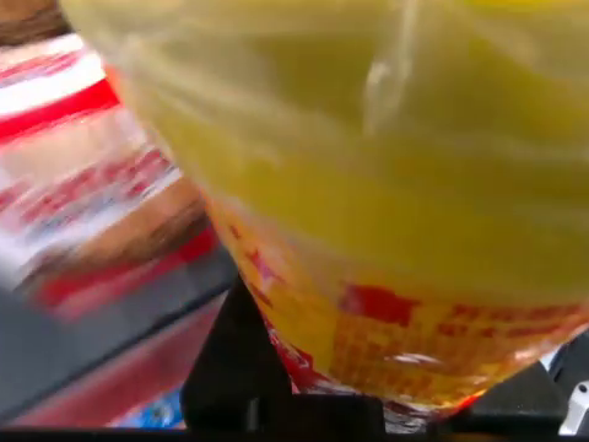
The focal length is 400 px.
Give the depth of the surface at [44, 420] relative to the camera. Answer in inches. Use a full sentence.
From where the picture was taken, the surface at [44, 420] is about 8.1 in away.
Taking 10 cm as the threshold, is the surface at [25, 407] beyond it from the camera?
Yes.
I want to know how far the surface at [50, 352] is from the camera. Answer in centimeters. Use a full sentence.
The depth of the surface at [50, 352] is 21.8 cm.
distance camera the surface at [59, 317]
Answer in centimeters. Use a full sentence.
The depth of the surface at [59, 317] is 22.8 cm.
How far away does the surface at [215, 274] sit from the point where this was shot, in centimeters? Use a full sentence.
Seen from the camera, the surface at [215, 274] lies at a depth of 24.9 cm.
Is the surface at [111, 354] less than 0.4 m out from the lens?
Yes.
